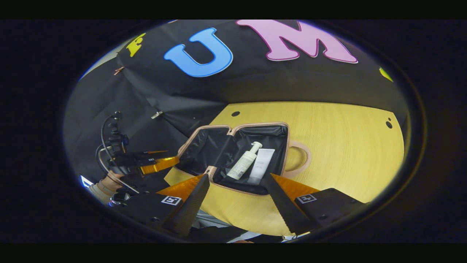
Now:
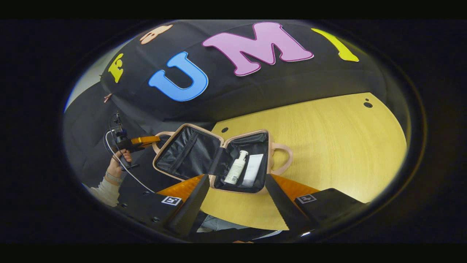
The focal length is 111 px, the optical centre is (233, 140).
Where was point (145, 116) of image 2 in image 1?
[151, 89]
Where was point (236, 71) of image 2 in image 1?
[269, 55]
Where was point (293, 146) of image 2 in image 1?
[310, 149]
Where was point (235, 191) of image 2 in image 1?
[238, 189]
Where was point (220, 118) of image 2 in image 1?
[234, 100]
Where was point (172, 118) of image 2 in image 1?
[181, 93]
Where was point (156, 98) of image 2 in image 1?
[168, 71]
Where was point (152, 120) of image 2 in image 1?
[159, 93]
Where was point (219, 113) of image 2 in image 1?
[234, 94]
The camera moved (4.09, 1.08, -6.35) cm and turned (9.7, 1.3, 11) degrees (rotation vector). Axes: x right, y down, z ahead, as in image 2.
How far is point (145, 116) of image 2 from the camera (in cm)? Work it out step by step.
Same point in image 1: (151, 89)
Lens distortion: too large to triangulate
Depth ≈ 53.9 cm
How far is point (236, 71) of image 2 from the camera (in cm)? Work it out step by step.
Same point in image 1: (269, 55)
Lens distortion: too large to triangulate
Depth ≈ 37.3 cm
